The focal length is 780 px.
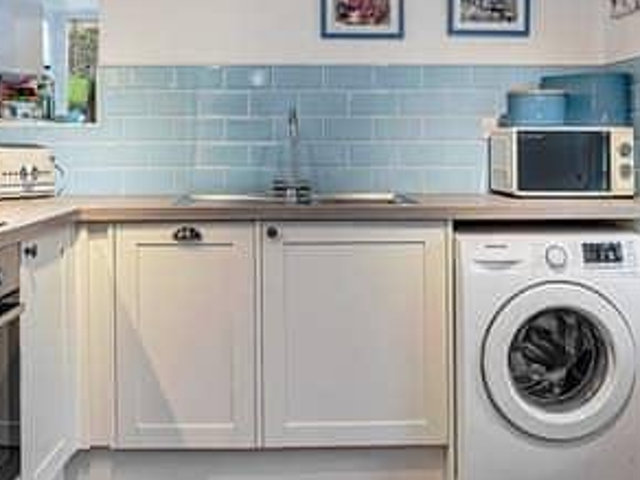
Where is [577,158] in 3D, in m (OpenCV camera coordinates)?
(0.90, -0.29, 2.74)

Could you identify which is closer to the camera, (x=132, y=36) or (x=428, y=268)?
(x=428, y=268)

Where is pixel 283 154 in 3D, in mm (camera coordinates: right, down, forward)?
(-148, -351, 3135)

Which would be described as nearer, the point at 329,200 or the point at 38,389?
the point at 38,389

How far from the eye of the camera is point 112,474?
2.75 metres

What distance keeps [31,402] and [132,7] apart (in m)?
1.61

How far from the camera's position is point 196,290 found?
257cm

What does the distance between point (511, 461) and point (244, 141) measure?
151 centimetres

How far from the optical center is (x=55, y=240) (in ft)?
7.79

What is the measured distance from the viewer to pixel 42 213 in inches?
89.3

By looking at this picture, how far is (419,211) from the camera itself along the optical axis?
2511mm

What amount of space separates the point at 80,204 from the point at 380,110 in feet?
4.08

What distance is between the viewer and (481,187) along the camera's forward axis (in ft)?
10.4

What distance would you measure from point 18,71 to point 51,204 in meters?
0.88

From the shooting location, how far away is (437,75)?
312cm

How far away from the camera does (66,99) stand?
3.15m

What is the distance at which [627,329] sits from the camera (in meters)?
2.57

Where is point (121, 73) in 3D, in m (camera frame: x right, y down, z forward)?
(-0.80, -0.67, 3.07)

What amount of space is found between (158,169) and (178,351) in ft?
2.80

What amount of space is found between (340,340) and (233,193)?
2.72ft
